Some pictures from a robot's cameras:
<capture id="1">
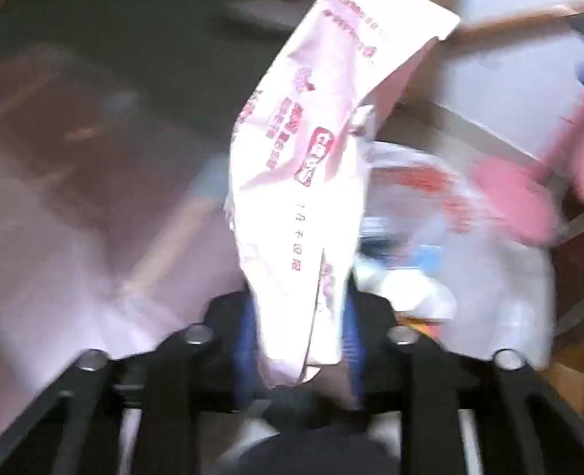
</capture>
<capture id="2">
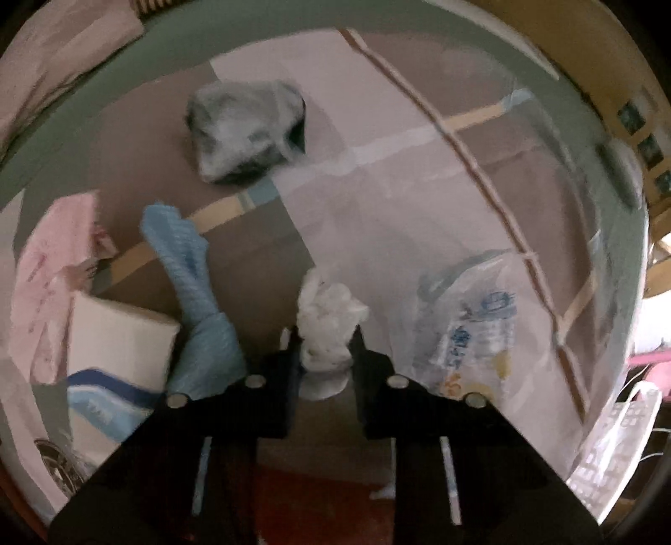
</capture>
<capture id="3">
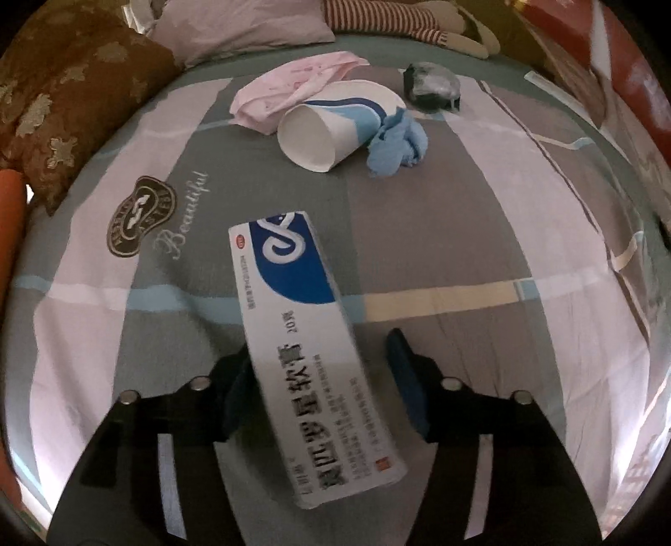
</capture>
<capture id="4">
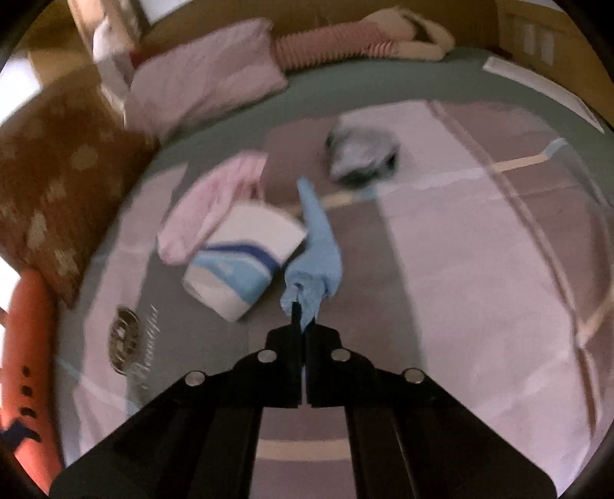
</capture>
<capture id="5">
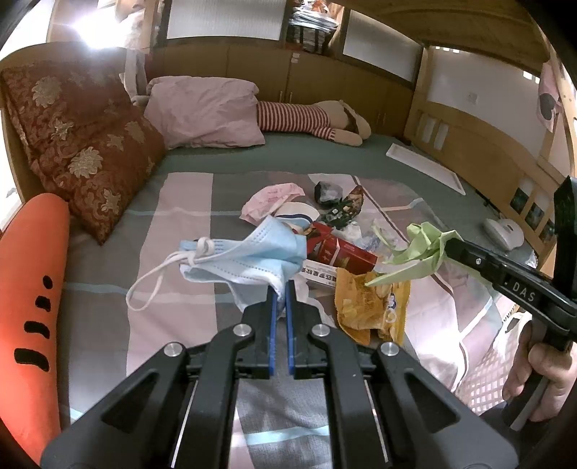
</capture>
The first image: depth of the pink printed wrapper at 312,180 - 9.9 cm
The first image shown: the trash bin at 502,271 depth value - 34.7 cm
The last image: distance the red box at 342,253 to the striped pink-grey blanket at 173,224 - 31.5 cm
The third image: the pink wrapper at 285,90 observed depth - 18.5 cm
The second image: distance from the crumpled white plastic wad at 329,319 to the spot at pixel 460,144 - 17.7 cm
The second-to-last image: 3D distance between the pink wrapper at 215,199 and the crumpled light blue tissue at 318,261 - 11.3 cm
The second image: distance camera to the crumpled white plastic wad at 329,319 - 11.4 cm
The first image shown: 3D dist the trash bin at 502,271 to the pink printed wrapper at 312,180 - 34.3 cm
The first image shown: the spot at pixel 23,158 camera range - 34.3 cm
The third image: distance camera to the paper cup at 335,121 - 14.3 cm
